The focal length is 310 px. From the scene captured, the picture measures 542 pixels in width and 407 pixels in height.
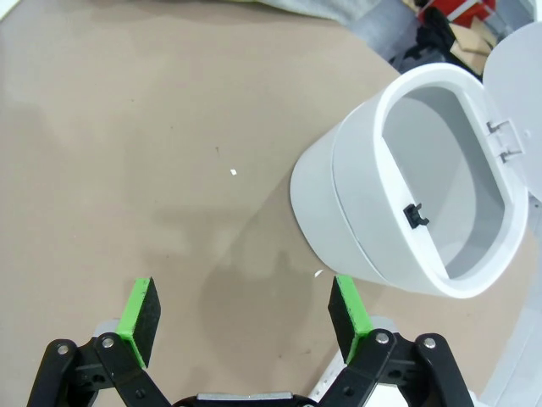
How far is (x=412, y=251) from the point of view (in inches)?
5.30

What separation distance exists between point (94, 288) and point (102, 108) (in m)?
0.153

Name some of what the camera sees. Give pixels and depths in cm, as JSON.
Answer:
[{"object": "table", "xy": [119, 119], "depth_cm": 23.3}, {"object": "white bin", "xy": [373, 195], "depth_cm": 13.9}]

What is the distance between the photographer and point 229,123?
25.5 centimetres

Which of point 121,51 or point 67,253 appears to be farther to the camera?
point 121,51

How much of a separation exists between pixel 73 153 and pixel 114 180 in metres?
0.047

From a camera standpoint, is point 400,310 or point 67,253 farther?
point 400,310

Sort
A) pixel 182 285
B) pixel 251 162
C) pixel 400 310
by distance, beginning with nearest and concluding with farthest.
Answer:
1. pixel 182 285
2. pixel 251 162
3. pixel 400 310

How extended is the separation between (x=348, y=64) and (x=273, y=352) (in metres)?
0.289

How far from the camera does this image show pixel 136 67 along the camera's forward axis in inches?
9.43

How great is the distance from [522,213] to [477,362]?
0.854 ft

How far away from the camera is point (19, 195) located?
0.676ft

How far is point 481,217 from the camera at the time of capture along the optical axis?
0.202 metres

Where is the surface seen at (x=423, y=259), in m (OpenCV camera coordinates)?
(0.075, 0.024, 0.137)

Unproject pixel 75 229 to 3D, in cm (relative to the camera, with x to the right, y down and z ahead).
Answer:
(-16.1, 1.6, 21.8)

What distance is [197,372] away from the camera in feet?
0.756

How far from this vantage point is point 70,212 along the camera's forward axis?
21.8cm

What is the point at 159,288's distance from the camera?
0.231 meters
